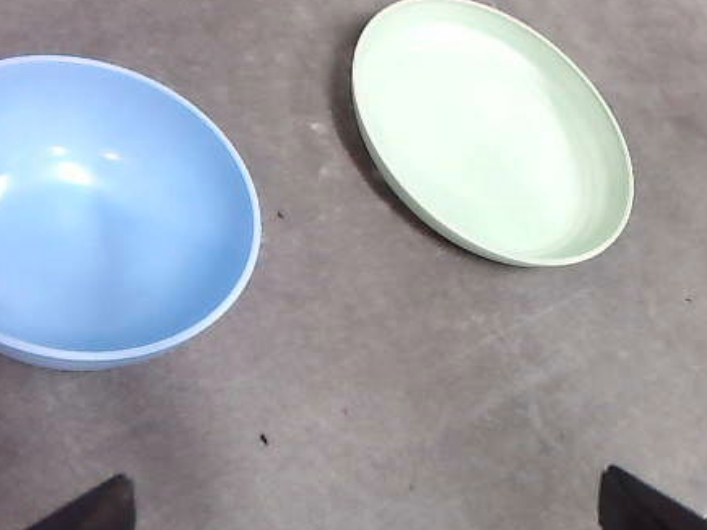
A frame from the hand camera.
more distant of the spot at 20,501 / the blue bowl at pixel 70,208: blue bowl at pixel 70,208
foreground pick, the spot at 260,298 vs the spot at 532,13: spot at 260,298
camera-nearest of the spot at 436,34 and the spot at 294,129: spot at 294,129
